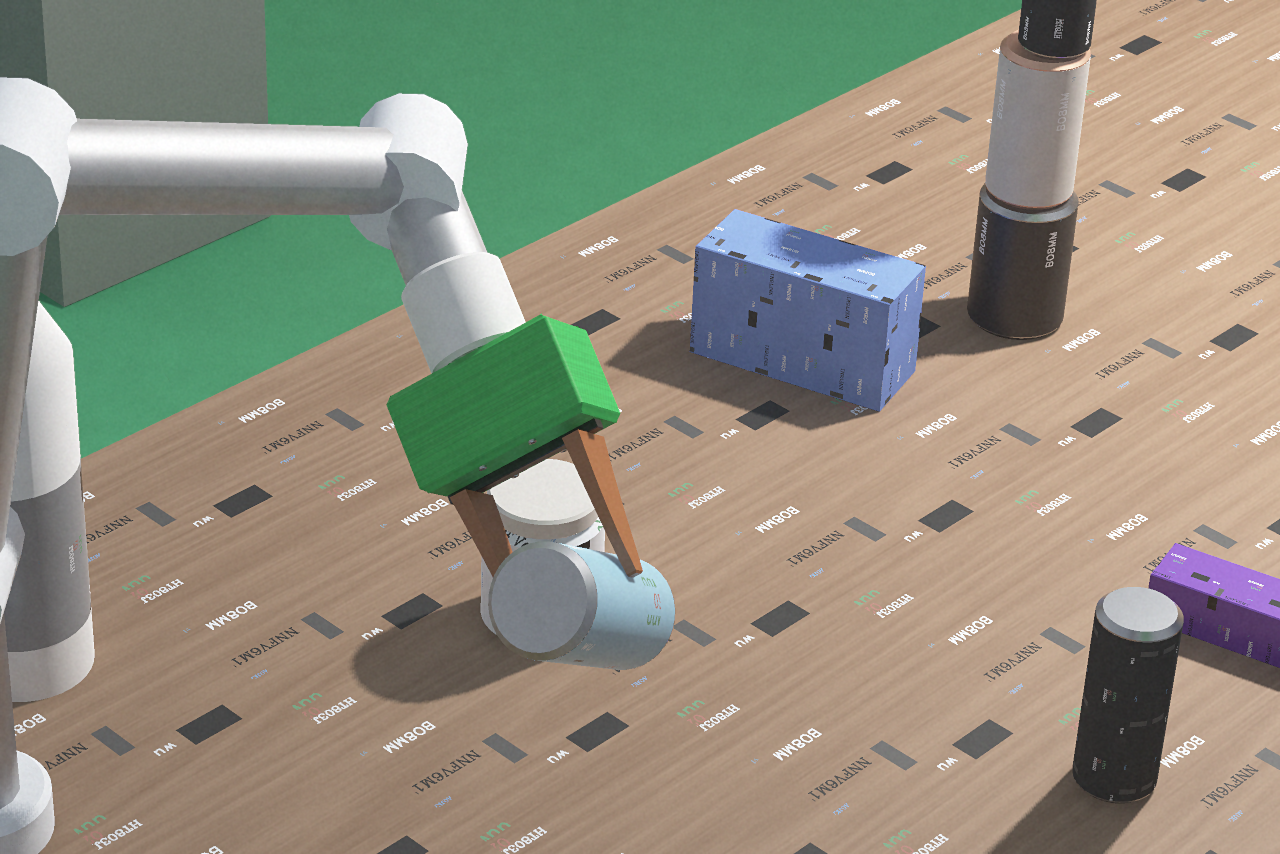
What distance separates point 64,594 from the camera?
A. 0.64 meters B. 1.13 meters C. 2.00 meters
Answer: C.
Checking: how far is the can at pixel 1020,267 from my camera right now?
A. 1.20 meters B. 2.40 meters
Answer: B.
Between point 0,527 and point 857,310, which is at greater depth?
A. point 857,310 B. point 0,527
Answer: A.
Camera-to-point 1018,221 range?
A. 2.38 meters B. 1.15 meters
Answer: A.
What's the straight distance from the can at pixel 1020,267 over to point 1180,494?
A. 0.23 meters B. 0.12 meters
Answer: A.
